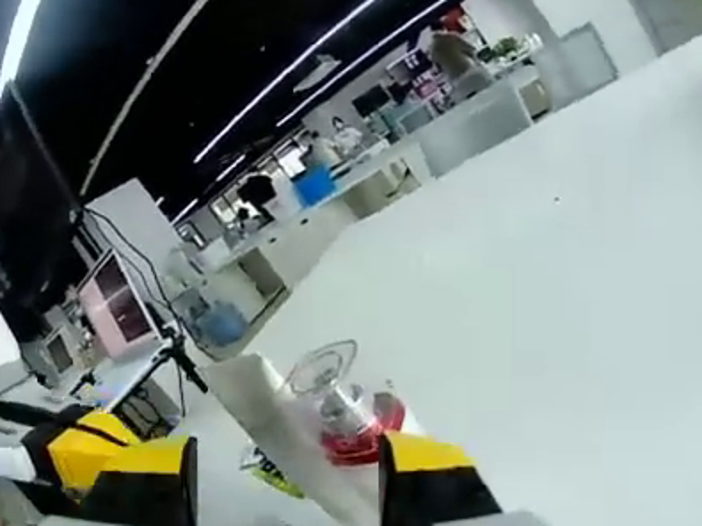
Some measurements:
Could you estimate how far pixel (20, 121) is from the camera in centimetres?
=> 45.1 cm
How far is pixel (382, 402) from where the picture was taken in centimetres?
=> 16.9 cm
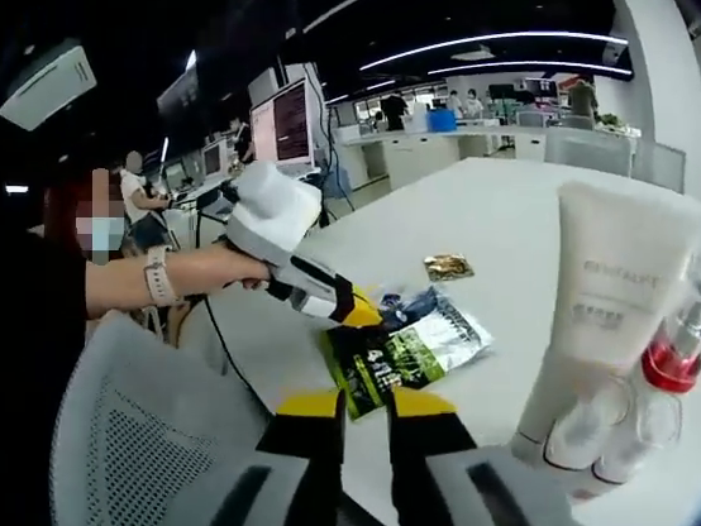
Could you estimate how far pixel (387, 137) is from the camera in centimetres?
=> 284.1 cm
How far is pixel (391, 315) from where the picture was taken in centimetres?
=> 29.9 cm
